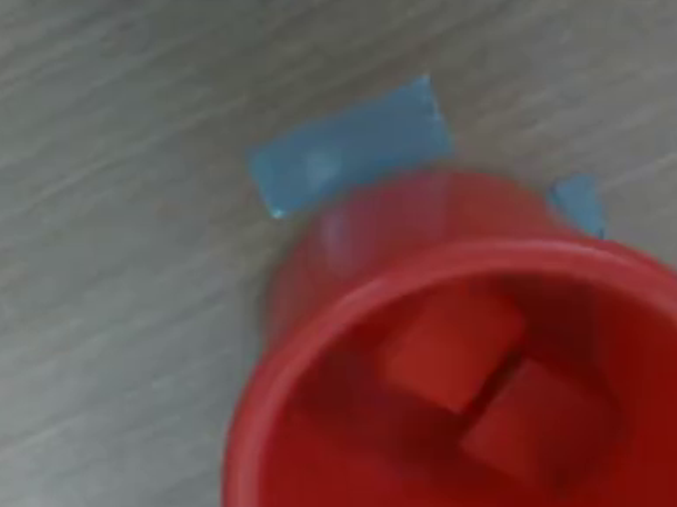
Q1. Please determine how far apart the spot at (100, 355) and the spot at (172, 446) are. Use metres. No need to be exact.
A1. They're about 0.03 metres apart.

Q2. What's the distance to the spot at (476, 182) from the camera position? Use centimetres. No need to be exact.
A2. Somewhere near 23 centimetres.

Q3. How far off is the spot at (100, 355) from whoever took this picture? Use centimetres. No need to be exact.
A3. The camera is 25 centimetres from the spot at (100, 355).

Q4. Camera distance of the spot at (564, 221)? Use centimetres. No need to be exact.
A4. I'd say 24 centimetres.

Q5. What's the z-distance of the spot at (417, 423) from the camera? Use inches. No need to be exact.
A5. About 10 inches from the camera.

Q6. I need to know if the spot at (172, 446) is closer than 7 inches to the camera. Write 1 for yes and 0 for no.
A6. 0

